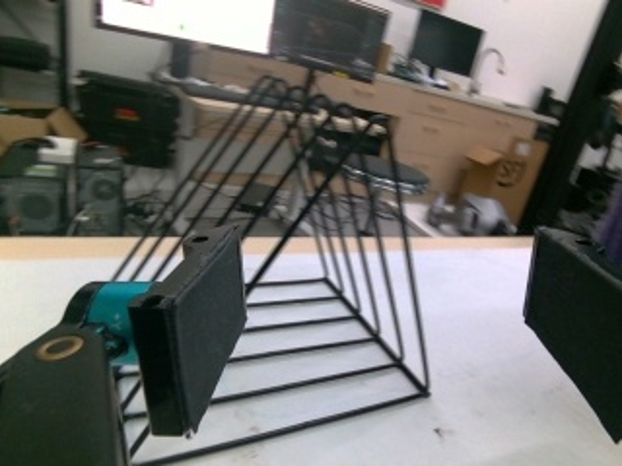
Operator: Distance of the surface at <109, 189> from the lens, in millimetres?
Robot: Around 1554 mm.
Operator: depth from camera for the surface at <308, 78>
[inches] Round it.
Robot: Around 79 in.
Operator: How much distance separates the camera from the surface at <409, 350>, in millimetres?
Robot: Around 335 mm.
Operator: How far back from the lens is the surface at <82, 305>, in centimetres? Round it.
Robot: Around 8 cm.
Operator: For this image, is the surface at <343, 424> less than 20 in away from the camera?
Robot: Yep.
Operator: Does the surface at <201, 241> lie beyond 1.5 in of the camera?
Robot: Yep.
